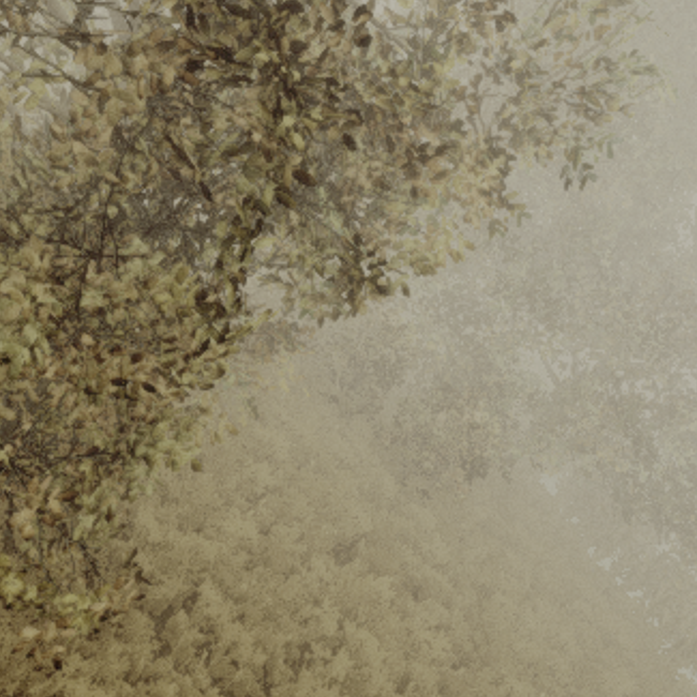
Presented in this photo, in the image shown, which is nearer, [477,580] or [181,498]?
[181,498]

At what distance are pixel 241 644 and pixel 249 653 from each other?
0.31m

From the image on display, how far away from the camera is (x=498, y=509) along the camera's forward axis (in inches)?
664

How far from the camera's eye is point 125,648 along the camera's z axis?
21.4 feet

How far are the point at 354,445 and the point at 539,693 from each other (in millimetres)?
5514

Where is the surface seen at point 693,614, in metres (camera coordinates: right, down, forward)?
(9.05, 6.99, 18.50)

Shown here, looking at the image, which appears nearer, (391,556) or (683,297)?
(391,556)

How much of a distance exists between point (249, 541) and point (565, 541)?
1226cm

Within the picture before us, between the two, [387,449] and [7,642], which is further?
[387,449]

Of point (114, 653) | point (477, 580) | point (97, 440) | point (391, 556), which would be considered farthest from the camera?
point (477, 580)

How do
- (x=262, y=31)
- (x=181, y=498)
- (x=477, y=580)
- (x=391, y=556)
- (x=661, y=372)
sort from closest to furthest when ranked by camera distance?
(x=262, y=31)
(x=181, y=498)
(x=391, y=556)
(x=477, y=580)
(x=661, y=372)

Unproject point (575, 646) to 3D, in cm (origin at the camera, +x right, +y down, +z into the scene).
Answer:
(416, 548, 1288)

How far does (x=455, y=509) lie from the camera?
1462 cm

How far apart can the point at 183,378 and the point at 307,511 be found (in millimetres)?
6598

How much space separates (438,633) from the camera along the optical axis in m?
10.2

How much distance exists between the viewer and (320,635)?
870cm

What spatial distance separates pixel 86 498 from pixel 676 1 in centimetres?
1465

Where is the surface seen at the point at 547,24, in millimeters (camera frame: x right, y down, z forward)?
(1546, -2525, 5335)

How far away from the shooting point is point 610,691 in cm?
1264

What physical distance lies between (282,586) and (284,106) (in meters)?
6.19

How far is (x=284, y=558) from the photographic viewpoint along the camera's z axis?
30.3ft

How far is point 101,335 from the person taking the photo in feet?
13.7

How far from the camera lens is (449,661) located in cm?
1039
